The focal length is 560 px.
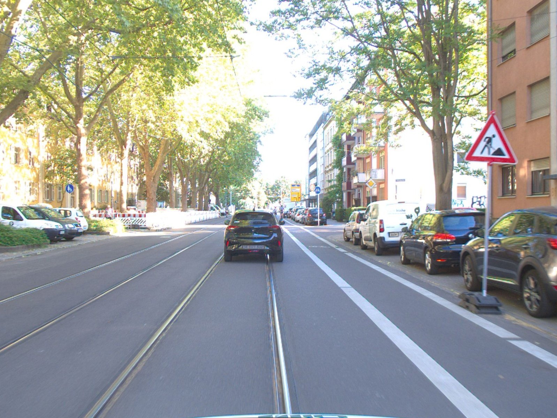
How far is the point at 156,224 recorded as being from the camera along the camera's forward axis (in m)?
45.1

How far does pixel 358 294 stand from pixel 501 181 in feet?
59.9

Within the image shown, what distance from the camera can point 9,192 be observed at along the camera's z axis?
48.6 meters

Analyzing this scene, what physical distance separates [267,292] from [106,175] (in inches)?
2859

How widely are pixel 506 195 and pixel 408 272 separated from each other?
13.3 metres

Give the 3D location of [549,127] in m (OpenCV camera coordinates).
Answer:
(10.21, -2.92, 21.24)

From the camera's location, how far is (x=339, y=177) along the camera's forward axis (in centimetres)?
7417

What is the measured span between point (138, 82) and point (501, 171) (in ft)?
91.4

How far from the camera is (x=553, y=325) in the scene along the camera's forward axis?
7.60m

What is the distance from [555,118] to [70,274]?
1714cm

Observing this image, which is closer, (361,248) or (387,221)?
(387,221)

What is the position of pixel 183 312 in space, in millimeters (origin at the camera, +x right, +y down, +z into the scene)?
(-1427, 1482, 8472)

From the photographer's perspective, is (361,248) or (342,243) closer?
(361,248)

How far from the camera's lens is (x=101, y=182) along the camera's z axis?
76367 millimetres

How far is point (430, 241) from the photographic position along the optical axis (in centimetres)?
1343

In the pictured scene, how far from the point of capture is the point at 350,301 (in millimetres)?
9386

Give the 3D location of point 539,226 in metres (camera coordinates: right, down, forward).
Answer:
(3.95, 0.26, 8.54)

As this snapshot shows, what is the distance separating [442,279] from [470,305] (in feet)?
10.9

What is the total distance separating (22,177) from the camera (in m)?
51.3

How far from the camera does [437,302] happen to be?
9.48m

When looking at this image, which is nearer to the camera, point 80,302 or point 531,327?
point 531,327

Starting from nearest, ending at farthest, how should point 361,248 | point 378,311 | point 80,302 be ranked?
point 378,311 → point 80,302 → point 361,248

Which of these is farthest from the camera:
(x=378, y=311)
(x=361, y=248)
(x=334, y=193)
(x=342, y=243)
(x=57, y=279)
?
(x=334, y=193)
